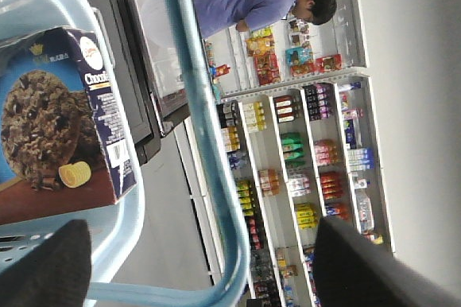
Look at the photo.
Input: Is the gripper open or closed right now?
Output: It looks open
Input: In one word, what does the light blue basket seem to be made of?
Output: Plastic
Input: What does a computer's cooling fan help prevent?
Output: Overheating
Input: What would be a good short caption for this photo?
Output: Shopping basket in a store aisle
Input: What is the forward (approach-axis) distance from the jaw tips to the cookies at pixel column 39, row 131? Report lengths in mm. No need to be exact.
Output: Estimated 160 mm.
